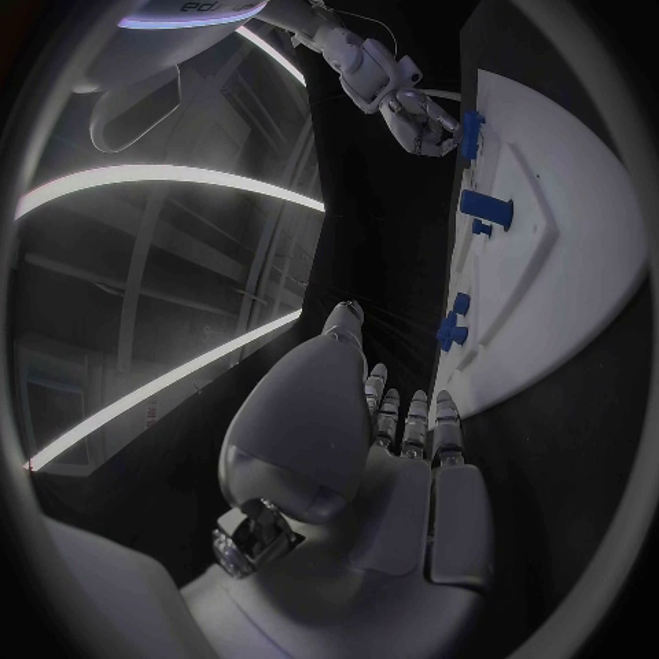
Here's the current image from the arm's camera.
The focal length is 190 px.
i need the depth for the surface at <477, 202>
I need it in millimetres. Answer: Roughly 87 mm
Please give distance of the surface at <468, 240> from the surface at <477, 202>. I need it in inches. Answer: Roughly 6.0 in
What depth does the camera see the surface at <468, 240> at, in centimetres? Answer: Roughly 20.3 cm
